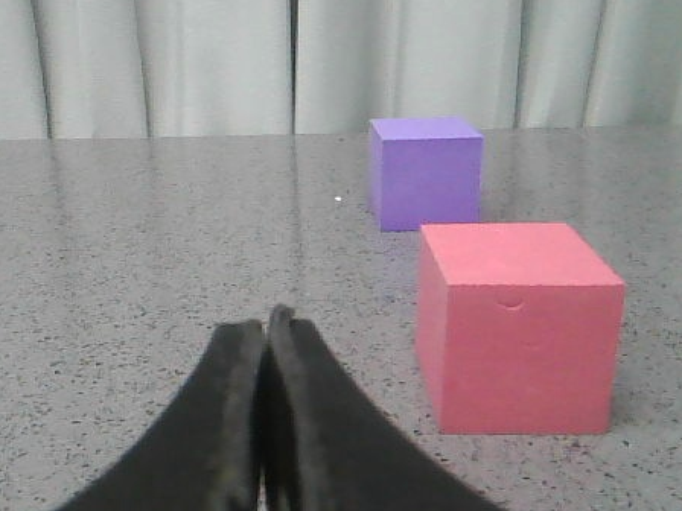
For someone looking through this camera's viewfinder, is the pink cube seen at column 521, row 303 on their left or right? right
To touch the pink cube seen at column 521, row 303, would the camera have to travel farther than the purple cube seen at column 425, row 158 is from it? no
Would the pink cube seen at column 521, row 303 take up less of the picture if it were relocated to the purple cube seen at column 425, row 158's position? yes
